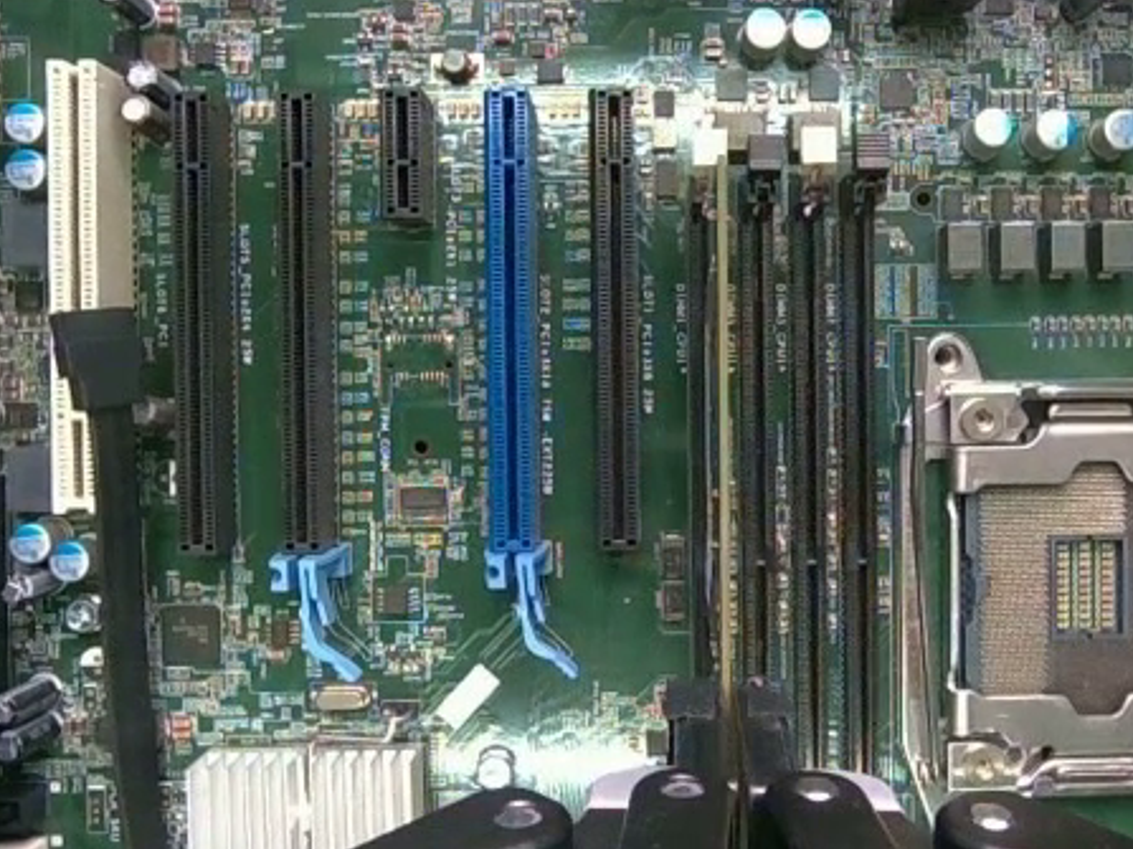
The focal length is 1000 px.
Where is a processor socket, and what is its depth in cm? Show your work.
Pixel: (1103, 508)
Edges: (1084, 383), (1099, 794)
Span in the image = √((1099 - 1084)² + (794 - 383)²) = 411 px
True span ≈ 8.4 cm
Depth = focal length × true span / span in the image = 1000 × 8.4 / 411 = 20.4 cm
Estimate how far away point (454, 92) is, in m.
0.203
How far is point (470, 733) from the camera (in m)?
0.203
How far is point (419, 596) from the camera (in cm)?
20.3
